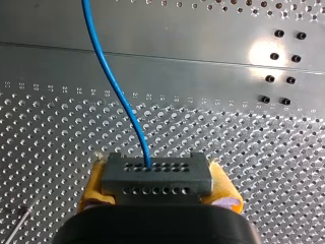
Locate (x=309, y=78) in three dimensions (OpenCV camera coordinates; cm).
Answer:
(20.6, -6.0, 44.1)

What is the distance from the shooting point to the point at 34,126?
0.44 metres

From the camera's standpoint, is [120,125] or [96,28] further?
[120,125]

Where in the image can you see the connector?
[156,173]

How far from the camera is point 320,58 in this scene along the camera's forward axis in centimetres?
43.4

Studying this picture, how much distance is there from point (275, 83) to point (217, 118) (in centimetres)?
9.3

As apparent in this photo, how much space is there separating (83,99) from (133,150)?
10.6cm

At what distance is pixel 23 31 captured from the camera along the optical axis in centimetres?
40.7

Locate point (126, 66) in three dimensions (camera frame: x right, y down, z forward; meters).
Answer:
(-0.050, -0.077, 0.425)

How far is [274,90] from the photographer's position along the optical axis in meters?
0.44

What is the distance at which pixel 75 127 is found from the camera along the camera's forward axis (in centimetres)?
44.7

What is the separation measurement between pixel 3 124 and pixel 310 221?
50.7 cm

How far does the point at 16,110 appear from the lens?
0.44 m

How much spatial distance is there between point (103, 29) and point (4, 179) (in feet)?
0.90

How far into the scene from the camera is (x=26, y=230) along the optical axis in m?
0.49

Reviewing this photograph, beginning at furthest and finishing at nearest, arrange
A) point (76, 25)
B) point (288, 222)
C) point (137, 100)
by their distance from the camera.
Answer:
1. point (288, 222)
2. point (137, 100)
3. point (76, 25)

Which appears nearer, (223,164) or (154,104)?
(154,104)

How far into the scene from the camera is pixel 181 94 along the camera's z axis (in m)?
0.44
